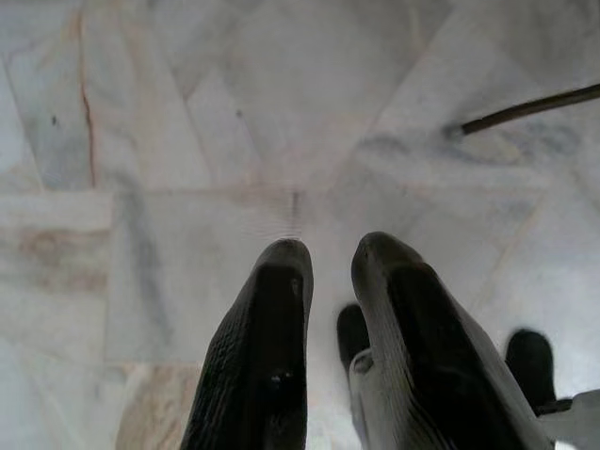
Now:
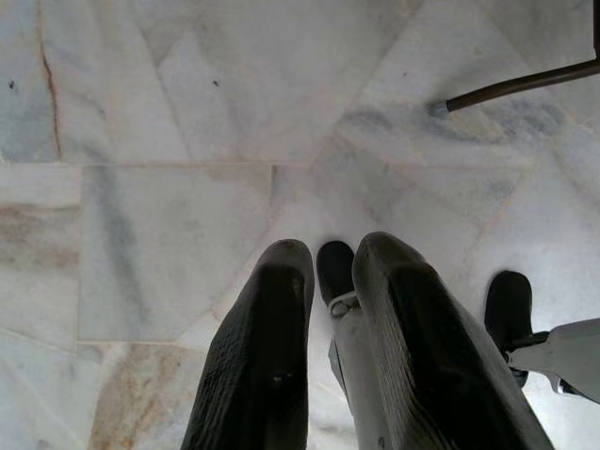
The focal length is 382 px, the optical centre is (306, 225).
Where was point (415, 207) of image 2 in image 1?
[434, 229]
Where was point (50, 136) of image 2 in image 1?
[85, 165]
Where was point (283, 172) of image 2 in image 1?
[302, 197]
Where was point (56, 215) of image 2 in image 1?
[88, 239]
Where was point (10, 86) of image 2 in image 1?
[53, 121]
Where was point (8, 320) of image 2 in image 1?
[40, 341]
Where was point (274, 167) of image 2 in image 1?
[294, 191]
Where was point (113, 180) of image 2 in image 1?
[142, 206]
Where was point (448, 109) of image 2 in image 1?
[464, 133]
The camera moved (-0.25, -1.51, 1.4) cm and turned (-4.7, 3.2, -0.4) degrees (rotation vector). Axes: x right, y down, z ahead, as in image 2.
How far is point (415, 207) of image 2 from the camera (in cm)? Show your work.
Match in image 1: (434, 229)
Lens distortion: small
With the camera's turn undone = (434, 229) rotated by (4.7, -3.2, 0.4) degrees = (411, 199)
Disparity in y = 199 − 207 = -8 px, too small to triangulate
Estimated depth ≈ 66.0 cm
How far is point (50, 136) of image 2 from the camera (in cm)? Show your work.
Match in image 1: (85, 165)
Lens distortion: small
With the camera's turn undone = (85, 165) rotated by (4.7, -3.2, 0.4) degrees = (52, 128)
Disparity in y = 128 − 136 = -8 px, too small to triangulate
Estimated depth ≈ 68.6 cm
